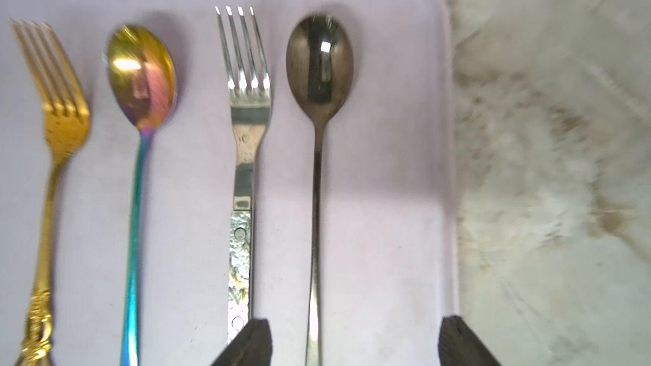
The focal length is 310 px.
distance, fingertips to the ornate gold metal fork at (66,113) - 8.1 in
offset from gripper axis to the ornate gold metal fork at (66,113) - Left 6.8 in, then up 1.1 in
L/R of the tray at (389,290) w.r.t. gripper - Right
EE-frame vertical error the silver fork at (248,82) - Up 1.6 in
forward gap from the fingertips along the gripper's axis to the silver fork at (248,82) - 4.8 in
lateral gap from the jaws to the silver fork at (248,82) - Left 2.6 in
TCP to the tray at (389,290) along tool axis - 2.7 in
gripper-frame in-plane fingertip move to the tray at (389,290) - Right 0.7 in, then down 2.3 in
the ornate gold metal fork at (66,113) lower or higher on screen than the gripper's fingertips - Higher
